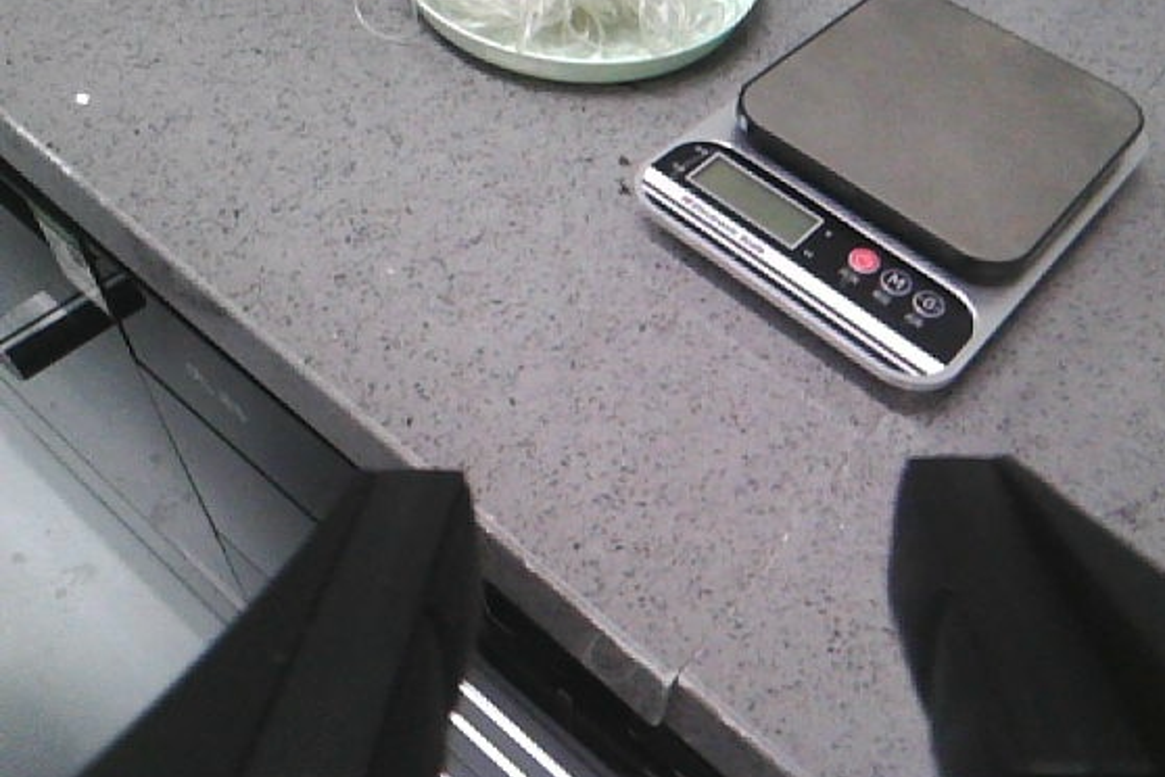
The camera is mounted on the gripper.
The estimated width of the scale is 141 mm.
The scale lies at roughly 406 mm from the camera.
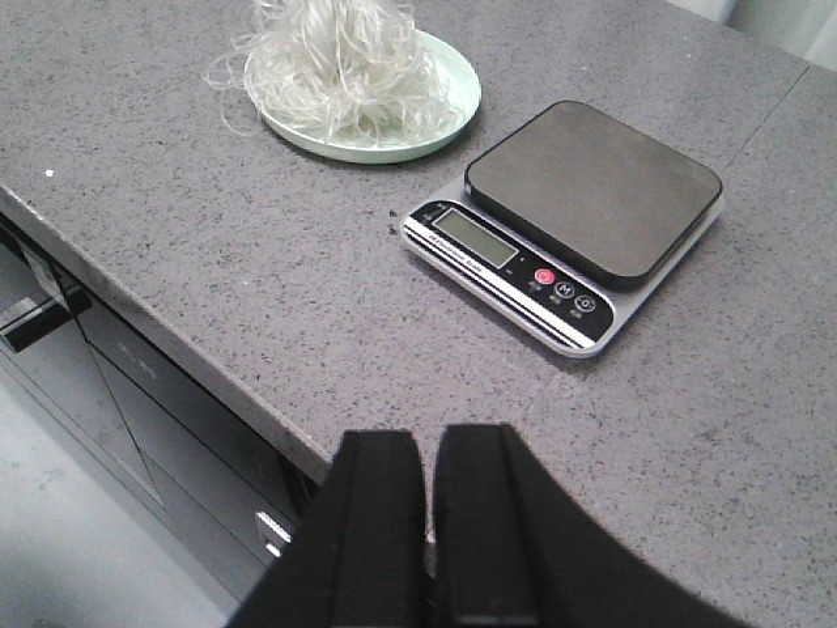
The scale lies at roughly 399 mm from the camera.
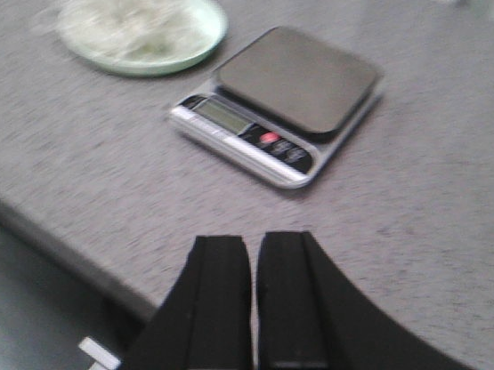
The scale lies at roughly 405 mm from the camera.
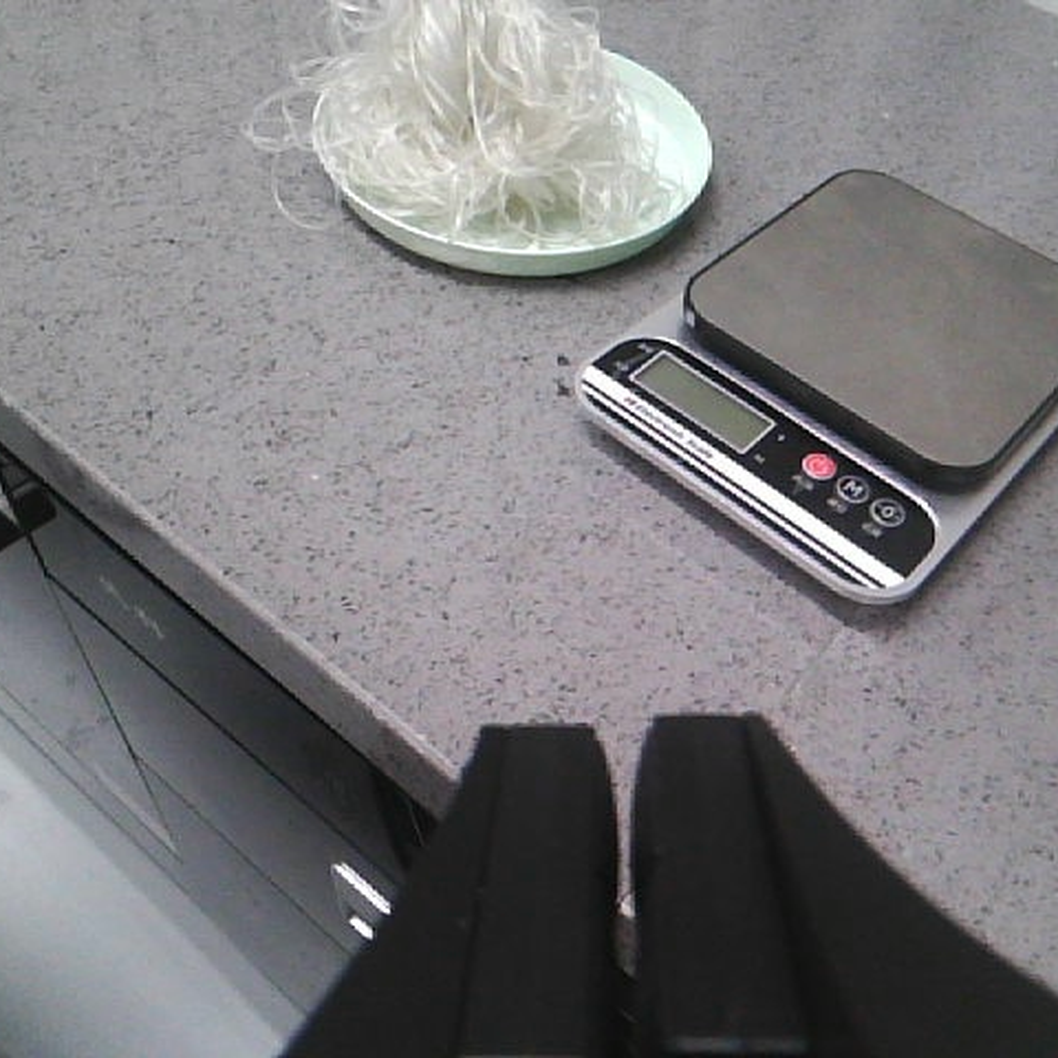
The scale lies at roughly 400 mm from the camera.
